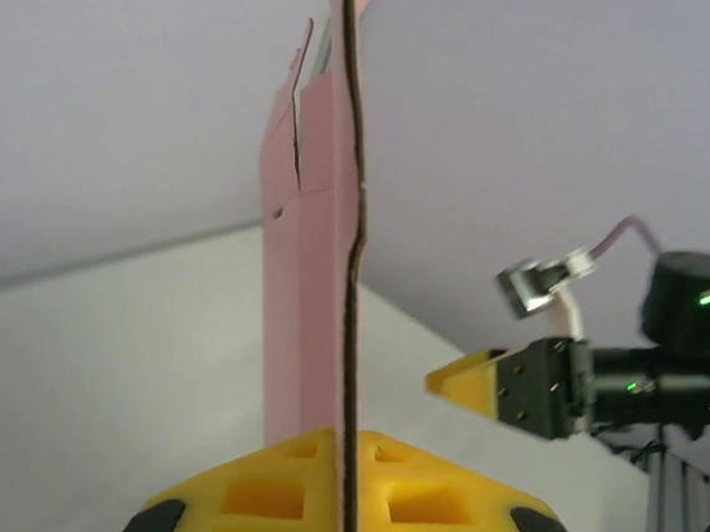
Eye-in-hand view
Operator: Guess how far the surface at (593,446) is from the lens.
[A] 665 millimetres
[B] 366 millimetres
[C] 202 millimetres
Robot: A
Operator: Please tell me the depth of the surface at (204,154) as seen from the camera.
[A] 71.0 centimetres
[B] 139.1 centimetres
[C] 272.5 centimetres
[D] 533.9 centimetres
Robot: A
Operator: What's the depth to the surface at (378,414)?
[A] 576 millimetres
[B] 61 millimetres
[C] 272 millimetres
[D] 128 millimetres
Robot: A
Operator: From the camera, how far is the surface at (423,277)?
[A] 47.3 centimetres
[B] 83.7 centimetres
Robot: B
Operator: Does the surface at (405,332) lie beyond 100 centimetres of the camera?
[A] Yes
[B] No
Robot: B
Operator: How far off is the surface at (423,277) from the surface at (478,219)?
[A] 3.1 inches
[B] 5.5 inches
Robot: B
